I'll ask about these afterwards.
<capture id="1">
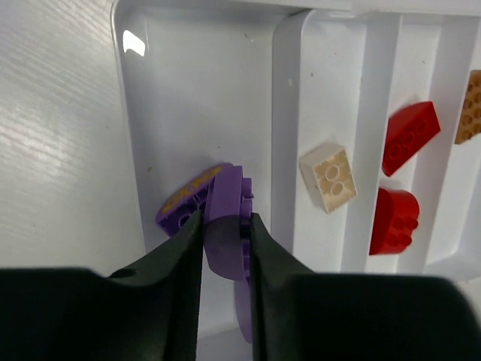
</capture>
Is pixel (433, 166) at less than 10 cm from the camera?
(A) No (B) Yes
(A)
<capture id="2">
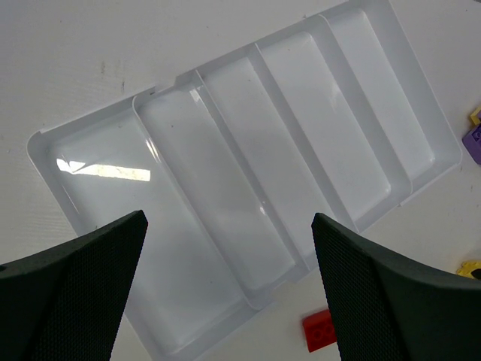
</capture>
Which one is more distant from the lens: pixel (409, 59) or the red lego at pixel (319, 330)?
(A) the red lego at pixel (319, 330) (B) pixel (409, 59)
(B)
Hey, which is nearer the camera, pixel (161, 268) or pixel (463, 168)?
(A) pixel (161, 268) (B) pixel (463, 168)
(A)
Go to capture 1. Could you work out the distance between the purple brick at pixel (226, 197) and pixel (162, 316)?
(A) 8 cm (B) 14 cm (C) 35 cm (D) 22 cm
(A)
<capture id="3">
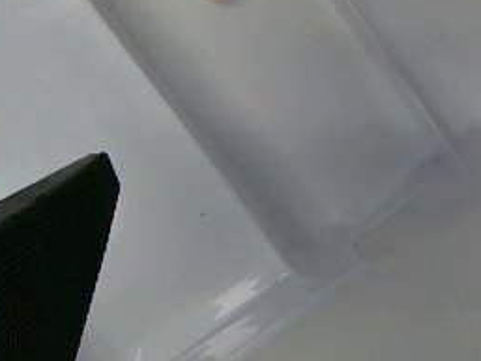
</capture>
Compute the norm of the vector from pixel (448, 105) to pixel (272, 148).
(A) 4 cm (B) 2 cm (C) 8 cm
(C)
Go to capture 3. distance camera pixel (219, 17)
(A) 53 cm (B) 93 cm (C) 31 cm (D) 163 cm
(C)
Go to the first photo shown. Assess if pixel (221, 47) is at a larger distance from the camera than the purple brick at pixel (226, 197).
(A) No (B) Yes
(B)
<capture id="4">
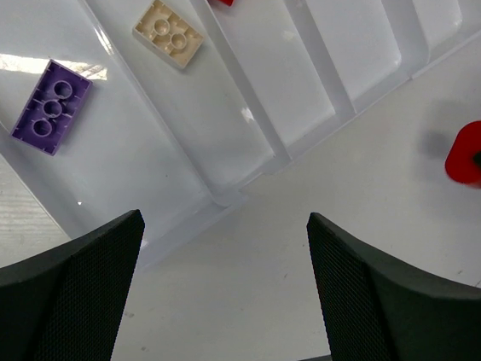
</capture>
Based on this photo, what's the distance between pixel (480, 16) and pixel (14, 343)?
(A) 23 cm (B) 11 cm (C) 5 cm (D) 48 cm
(D)
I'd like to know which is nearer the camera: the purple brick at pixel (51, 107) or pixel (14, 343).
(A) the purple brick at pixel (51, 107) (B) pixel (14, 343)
(B)
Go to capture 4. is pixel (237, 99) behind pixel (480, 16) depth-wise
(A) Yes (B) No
(B)
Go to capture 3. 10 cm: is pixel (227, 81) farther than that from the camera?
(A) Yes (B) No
(A)
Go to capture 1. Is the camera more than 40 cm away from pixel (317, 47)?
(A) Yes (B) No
(B)
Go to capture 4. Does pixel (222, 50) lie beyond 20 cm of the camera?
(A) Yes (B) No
(A)
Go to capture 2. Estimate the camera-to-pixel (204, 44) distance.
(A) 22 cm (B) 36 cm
(B)
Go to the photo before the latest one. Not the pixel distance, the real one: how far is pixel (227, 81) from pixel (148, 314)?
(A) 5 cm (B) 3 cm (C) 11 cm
(C)
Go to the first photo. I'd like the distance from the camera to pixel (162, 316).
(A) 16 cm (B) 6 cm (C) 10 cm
(B)
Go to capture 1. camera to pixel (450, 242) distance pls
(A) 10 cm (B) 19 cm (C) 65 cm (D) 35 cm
(D)
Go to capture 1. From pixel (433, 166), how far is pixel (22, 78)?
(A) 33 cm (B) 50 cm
(A)
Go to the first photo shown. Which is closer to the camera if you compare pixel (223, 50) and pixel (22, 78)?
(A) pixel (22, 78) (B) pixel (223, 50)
(A)
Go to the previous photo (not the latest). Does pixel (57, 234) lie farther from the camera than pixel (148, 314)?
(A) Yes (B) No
(B)
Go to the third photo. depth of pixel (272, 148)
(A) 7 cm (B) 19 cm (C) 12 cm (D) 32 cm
(D)
